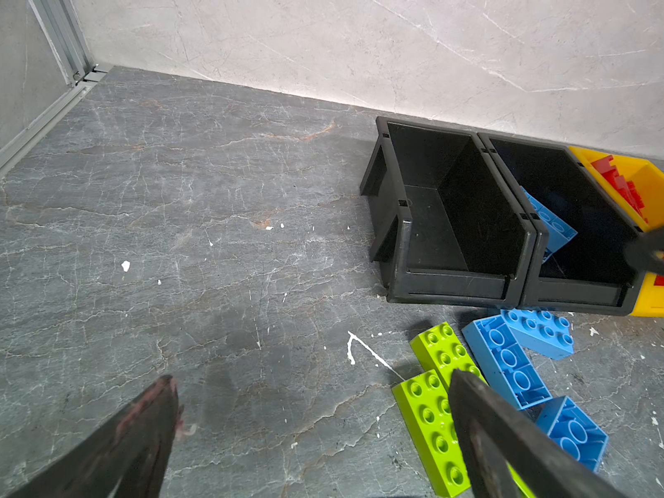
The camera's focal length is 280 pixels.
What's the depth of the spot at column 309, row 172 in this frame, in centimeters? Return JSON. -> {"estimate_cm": 35}
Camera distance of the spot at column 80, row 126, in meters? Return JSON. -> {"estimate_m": 0.32}
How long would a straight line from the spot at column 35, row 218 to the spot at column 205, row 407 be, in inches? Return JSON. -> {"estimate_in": 9}
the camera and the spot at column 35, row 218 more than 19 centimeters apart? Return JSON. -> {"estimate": true}
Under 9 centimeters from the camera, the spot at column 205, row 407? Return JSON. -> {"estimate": false}
